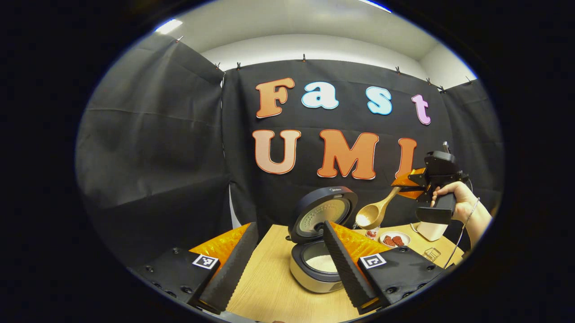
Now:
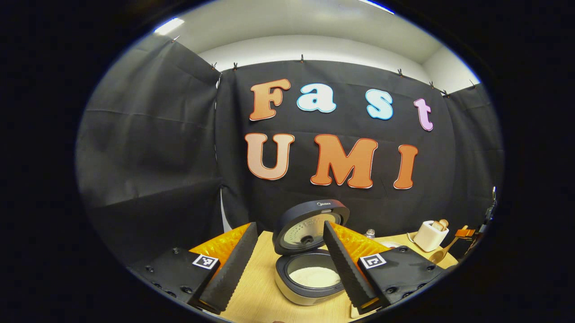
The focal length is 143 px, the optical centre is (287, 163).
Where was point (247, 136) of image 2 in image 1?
[254, 133]
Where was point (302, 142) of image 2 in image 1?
[308, 137]
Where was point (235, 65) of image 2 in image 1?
[238, 65]
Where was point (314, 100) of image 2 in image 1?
[318, 98]
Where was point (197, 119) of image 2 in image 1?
[205, 117]
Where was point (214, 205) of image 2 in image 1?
[223, 201]
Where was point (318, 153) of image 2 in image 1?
[324, 147]
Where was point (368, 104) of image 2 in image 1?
[369, 100]
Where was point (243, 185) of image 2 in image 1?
[250, 181]
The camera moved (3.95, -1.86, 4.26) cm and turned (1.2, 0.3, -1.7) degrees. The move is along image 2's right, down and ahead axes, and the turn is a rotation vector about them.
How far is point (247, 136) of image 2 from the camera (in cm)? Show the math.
Same point in image 1: (254, 133)
Lens distortion: small
Without the rotation = (254, 133) rotated by (-1.2, -0.3, 1.7) degrees = (254, 135)
Shift in x = 254 - 247 = 7 px, too small to triangulate
Depth ≈ 87.2 cm
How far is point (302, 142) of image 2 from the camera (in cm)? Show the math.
Same point in image 1: (308, 137)
Lens distortion: small
Without the rotation = (308, 137) rotated by (-1.2, -0.3, 1.7) degrees = (308, 141)
Shift in x = 308 - 302 = 6 px, too small to triangulate
Depth ≈ 79.4 cm
